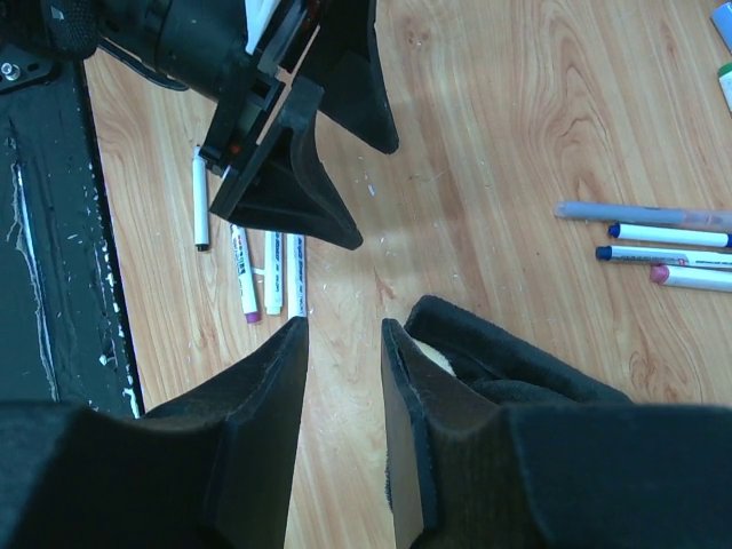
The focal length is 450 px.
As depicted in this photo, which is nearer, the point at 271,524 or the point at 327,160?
the point at 271,524

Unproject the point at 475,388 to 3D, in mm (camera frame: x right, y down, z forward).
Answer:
(72, 75, 285)

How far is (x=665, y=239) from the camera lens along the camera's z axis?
295mm

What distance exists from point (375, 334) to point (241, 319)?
0.10 metres

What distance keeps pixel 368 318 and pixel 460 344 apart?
2.70 inches

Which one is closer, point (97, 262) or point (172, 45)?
point (172, 45)

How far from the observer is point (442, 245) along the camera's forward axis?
323mm

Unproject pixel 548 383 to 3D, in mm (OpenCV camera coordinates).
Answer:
(118, 71, 281)

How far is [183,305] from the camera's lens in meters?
0.34

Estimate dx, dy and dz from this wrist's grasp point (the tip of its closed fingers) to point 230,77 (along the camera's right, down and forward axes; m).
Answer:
(-0.047, -0.098, 0.030)

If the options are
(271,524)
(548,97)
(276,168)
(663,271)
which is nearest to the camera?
(271,524)

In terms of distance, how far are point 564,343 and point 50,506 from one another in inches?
12.59

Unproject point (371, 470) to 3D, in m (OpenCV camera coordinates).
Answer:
(0.006, 0.142, 0.316)

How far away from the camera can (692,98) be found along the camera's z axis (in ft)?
1.01

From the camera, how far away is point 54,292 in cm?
36.0

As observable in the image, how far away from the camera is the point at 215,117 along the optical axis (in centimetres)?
19.9

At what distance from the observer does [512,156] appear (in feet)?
1.05

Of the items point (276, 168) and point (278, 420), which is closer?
point (278, 420)

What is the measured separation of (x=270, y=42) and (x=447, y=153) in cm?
18.8

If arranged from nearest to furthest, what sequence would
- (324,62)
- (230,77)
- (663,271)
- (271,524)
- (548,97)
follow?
(271,524)
(230,77)
(324,62)
(663,271)
(548,97)

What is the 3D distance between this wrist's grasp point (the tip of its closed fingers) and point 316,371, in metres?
0.19

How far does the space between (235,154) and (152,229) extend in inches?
6.84

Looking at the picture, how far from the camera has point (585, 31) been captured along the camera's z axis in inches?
12.69

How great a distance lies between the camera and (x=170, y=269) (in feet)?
1.15

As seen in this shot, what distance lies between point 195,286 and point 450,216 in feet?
0.66

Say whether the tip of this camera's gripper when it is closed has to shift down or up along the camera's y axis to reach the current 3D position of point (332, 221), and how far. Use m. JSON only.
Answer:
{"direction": "up", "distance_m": 0.047}

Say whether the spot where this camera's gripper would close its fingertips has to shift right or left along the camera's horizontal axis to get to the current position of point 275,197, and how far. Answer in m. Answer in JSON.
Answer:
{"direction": "left", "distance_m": 0.039}
